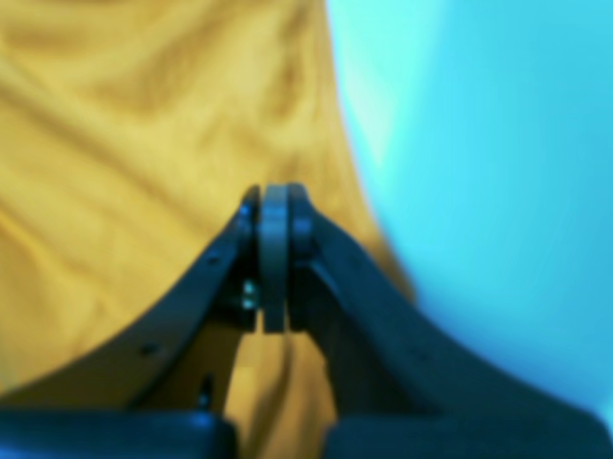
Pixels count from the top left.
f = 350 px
> Find the depth of the point at (349, 81).
16.3 cm
> Determine whether the point at (567, 368) is positioned at a distance of less than 18 cm from the camera. (yes/no)
yes
> What is the direct line distance between the point at (567, 368) and the point at (477, 235)?
5.8 cm
> Length of the straight line joining the point at (501, 342) and the point at (553, 58)?
12.1 cm
